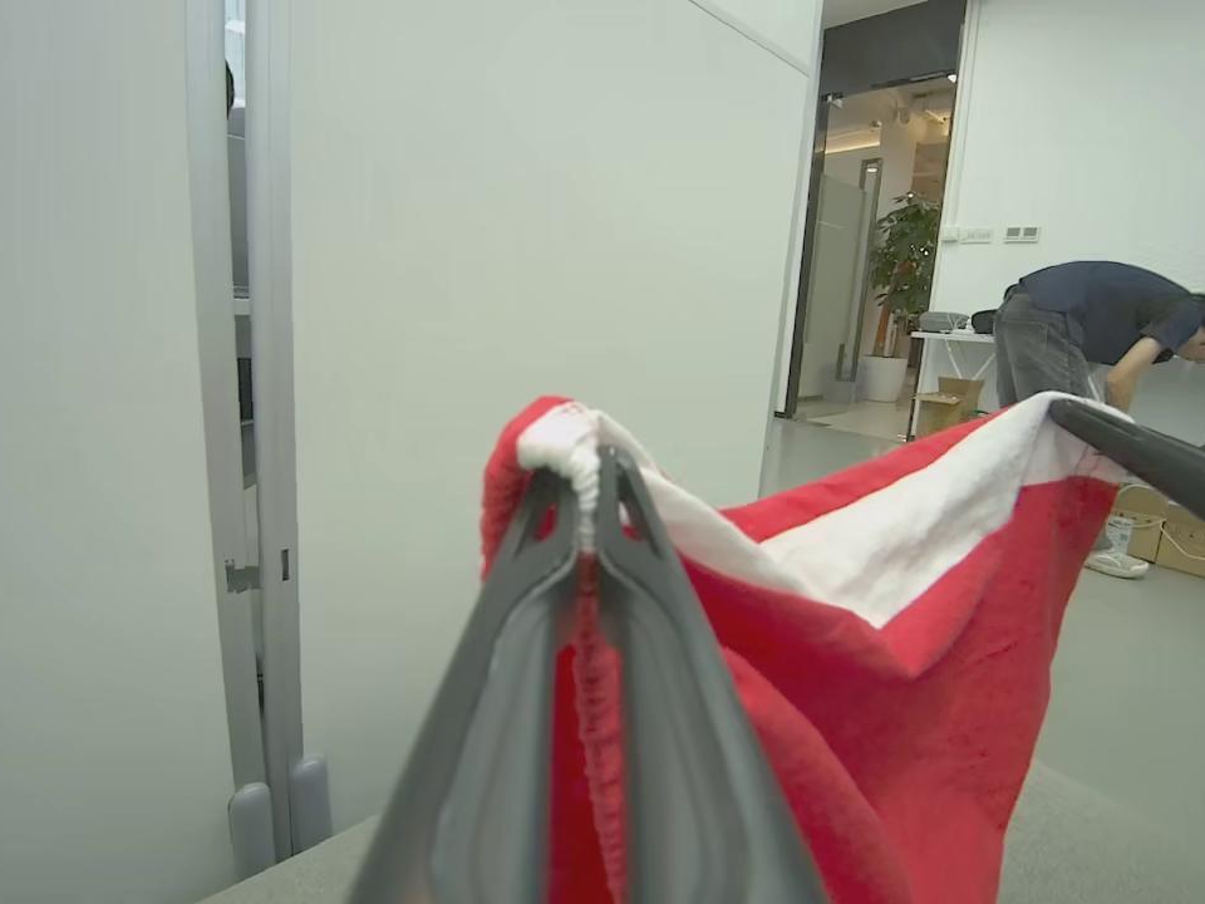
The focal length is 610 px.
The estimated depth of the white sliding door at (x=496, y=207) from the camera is 74.0 centimetres.
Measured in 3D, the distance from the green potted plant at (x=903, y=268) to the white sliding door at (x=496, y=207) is 416.4 centimetres.
